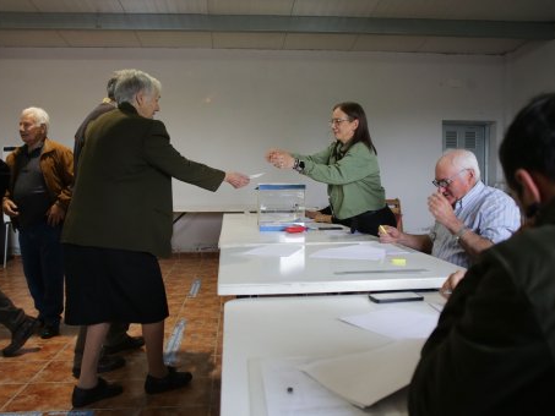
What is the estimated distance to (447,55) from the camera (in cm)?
615

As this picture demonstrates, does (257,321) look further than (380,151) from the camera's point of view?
No

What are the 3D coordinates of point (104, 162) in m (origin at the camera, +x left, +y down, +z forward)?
(0.66, -0.18, 1.72)

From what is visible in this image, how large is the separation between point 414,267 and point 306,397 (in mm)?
892

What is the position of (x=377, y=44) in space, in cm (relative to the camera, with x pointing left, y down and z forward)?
(-128, -209, 578)

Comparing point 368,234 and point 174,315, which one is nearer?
point 368,234

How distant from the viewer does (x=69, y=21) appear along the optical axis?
15.5ft

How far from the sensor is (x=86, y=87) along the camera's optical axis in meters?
5.69

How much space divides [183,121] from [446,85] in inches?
141

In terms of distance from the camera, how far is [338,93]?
5.99m

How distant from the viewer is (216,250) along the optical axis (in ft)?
20.1

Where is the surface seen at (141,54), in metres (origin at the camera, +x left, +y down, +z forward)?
(1.74, -1.96, 5.75)

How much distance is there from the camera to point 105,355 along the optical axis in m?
2.40

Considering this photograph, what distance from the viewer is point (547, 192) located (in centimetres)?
51

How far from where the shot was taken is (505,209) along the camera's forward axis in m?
1.72

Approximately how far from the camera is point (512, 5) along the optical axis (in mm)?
4734

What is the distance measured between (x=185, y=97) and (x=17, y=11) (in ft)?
6.56

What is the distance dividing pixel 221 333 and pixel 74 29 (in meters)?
3.93

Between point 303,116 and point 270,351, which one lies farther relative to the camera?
point 303,116

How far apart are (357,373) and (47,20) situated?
5.25 metres

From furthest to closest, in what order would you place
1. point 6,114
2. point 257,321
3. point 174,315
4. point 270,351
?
point 6,114 > point 174,315 > point 257,321 > point 270,351

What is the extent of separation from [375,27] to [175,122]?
106 inches

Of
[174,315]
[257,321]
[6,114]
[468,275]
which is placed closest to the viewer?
[468,275]
